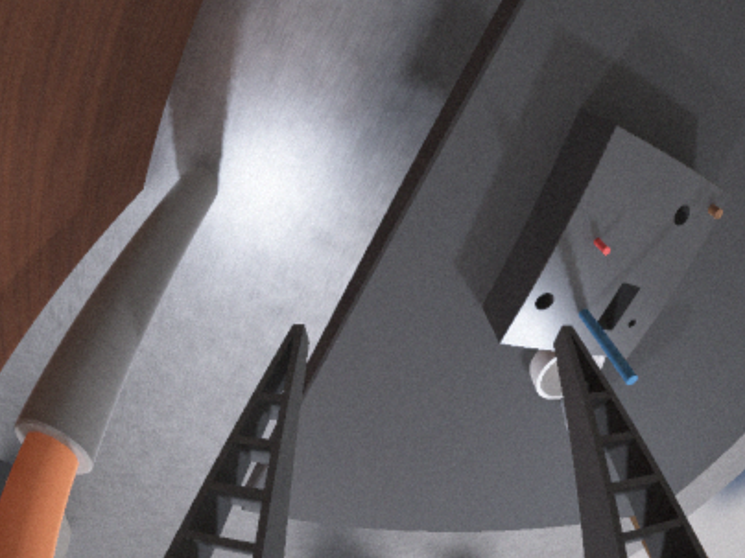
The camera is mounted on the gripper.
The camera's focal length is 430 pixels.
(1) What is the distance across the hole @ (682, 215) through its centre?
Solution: Approx. 14 millimetres.
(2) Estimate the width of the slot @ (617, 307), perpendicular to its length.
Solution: Approx. 19 millimetres.
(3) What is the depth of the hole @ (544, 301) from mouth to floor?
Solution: Approx. 11 millimetres.
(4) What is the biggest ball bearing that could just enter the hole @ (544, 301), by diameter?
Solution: Approx. 13 millimetres.
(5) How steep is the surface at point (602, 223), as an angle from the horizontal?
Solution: Approx. 0°.
